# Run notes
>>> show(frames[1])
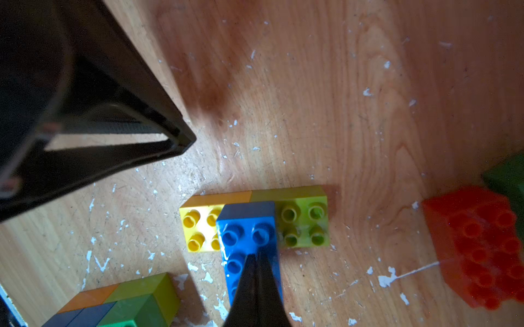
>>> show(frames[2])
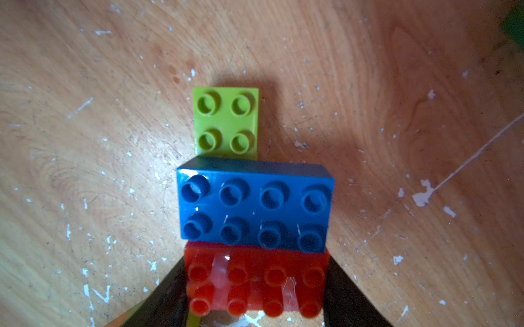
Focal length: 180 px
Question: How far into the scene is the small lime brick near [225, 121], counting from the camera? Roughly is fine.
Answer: 9cm

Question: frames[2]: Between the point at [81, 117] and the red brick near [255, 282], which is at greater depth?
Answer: The point at [81, 117]

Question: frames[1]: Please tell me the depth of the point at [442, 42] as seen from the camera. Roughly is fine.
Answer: 11cm

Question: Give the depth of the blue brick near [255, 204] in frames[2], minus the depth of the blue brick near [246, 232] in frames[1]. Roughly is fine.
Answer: -2cm

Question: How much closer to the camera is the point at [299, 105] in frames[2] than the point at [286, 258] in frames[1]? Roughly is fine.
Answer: 4cm

